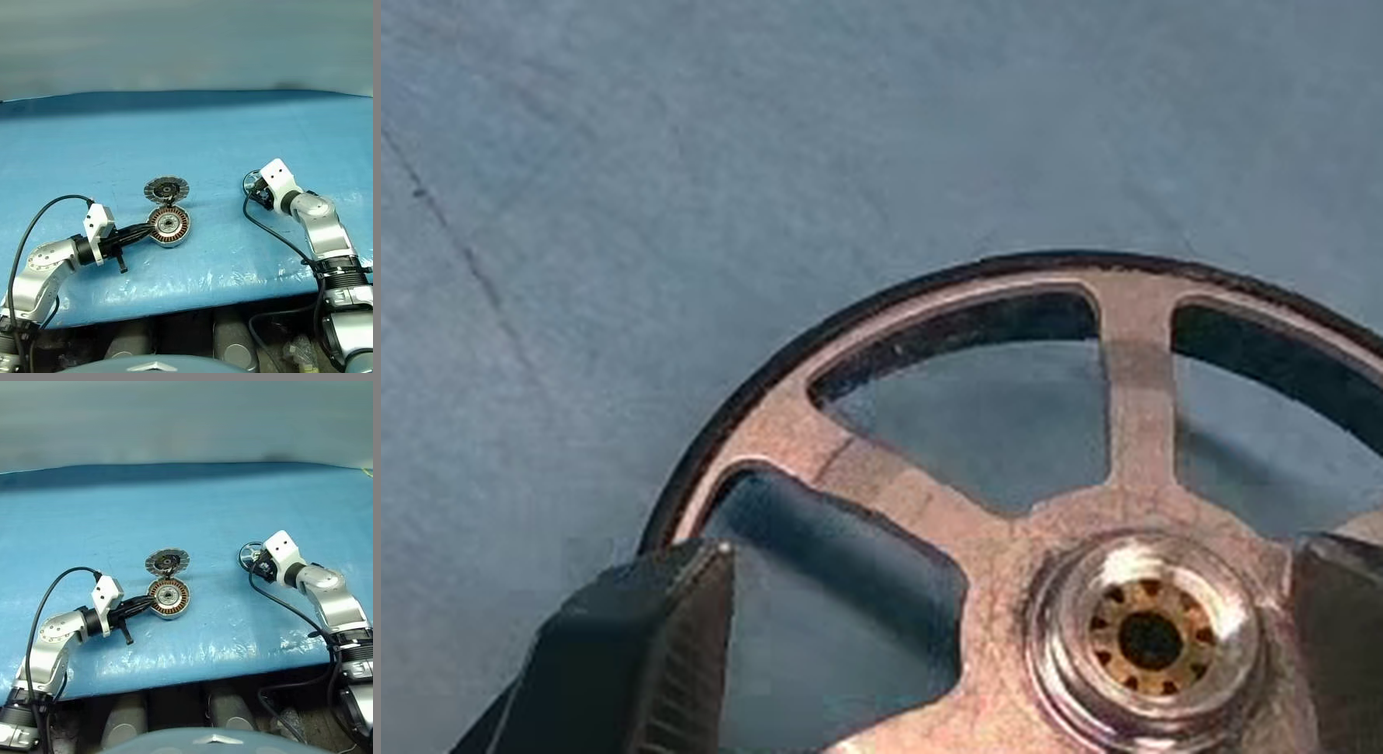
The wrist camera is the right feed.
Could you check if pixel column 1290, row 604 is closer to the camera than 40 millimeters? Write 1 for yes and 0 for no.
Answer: 0
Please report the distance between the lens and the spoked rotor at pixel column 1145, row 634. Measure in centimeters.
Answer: 10 centimeters
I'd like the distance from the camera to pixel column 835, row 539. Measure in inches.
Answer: 5 inches
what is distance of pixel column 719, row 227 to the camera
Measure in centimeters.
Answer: 15 centimeters
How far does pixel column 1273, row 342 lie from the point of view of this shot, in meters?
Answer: 0.12 meters
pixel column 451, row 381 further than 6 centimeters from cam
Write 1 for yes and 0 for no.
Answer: 1
